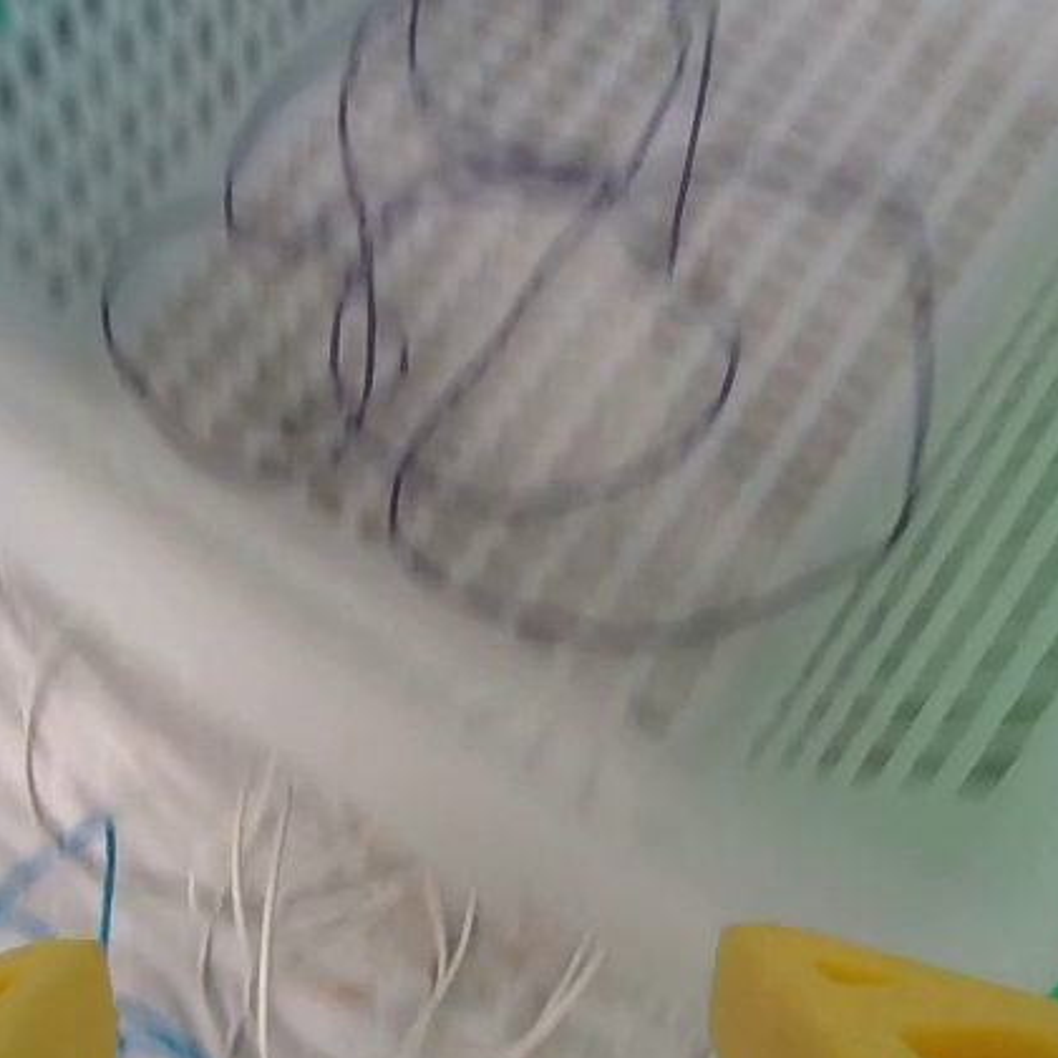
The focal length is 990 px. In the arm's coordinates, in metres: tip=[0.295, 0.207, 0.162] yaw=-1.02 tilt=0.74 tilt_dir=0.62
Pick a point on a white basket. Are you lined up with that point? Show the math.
White basket: at (933, 762)
Going straight down, the gripper lands at: (453, 934)
Error right in the image: about 0.078 m
Error up in the image: about 0.026 m
Image right, in the arm's axes = (cos(yaw), sin(yaw)) = (cos(-1.02), sin(-1.02)) = (0.523, -0.852)
Image up, in the arm's axes = (-sin(yaw), cos(yaw)) = (0.852, 0.523)
Move = error right * image right + error up * image up = 0.078 * (0.523, -0.852) + 0.026 * (0.852, 0.523) = (0.063, -0.053) m
New position = tip + move = (0.295, 0.207) + (0.063, -0.053) = (0.358, 0.154) m
Distance to move = sqrt(0.063^2 + (-0.053)^2) = 0.082 m
Lined up (within 0.02 m)? 0.082 >= 0.02, so no
